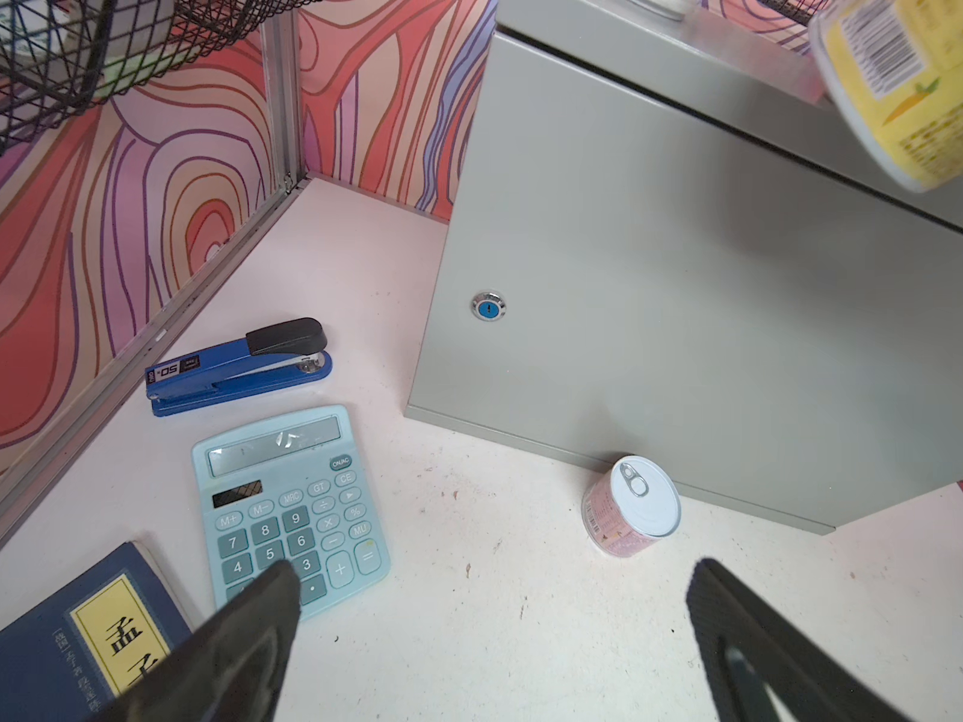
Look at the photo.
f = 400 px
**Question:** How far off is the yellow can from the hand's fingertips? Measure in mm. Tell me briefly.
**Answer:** 184 mm in a straight line.

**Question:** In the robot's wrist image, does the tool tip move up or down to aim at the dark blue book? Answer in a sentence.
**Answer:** It has to go down to point at the dark blue book.

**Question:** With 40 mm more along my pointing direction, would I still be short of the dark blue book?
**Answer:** yep

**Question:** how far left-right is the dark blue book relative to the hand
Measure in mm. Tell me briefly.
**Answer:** Should be 252 mm to the left.

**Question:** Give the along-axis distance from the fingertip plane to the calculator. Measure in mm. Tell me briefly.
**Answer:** About 181 mm along the axis.

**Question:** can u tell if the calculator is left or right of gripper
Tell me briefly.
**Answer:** My answer: left.

